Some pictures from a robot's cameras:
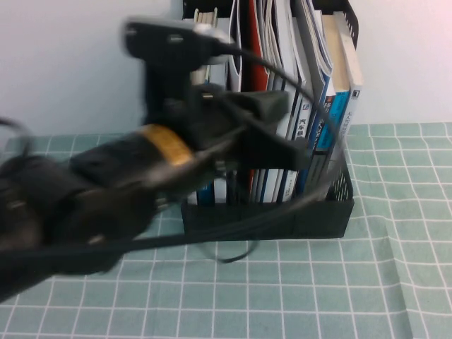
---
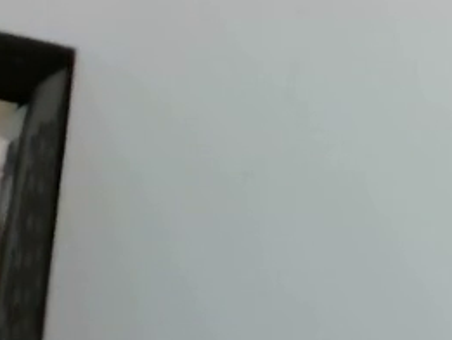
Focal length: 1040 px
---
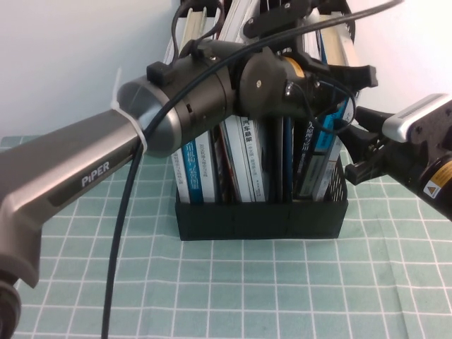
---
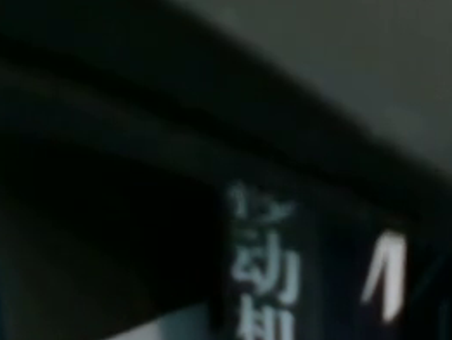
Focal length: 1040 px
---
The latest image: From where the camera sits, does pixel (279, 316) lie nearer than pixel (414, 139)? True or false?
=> false
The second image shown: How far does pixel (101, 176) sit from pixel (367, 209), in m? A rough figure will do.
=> 0.13 meters
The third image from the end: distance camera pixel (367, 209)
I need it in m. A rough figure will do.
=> 0.50 meters
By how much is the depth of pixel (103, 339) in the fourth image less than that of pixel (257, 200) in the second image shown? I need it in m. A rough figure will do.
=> 0.39 meters
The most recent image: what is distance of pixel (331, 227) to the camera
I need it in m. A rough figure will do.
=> 0.11 meters
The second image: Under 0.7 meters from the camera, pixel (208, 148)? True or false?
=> true
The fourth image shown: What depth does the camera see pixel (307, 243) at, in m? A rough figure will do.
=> 0.11 meters
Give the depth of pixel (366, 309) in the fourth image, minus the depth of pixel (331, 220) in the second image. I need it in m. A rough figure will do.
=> -0.39 meters
